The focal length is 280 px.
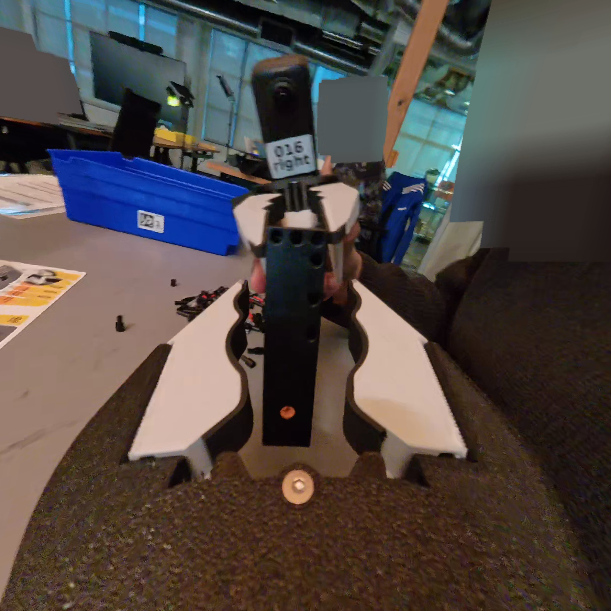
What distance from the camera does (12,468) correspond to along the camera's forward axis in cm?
14.7

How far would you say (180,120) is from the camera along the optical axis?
13.536 feet

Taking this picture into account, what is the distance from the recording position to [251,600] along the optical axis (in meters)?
0.038

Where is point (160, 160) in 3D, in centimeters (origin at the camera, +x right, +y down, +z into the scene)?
(-192.2, -191.1, 366.4)

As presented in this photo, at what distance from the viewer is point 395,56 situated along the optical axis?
12.618ft

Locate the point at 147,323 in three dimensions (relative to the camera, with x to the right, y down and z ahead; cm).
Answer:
(-16.4, 1.9, 28.6)

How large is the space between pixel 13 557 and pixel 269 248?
17.8 centimetres

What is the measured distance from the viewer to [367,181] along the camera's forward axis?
2026 millimetres

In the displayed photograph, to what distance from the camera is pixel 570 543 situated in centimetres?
12.8

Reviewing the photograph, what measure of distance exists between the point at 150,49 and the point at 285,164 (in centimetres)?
626.0

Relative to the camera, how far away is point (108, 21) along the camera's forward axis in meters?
4.946

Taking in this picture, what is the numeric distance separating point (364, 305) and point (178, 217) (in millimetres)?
457

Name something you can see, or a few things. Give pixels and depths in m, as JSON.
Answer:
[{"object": "orange peg", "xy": [287, 412], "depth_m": 0.129}, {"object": "grey table", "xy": [77, 373], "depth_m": 0.211}, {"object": "blue bin", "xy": [142, 194], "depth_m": 0.446}, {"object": "printed sheet", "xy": [6, 294], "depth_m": 0.264}]

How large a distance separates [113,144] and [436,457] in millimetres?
2351

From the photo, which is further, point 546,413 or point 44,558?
point 546,413

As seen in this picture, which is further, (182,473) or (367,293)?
(367,293)

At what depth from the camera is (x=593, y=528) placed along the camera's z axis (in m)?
0.130

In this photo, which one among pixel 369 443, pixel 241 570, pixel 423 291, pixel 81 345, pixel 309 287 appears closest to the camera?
pixel 241 570
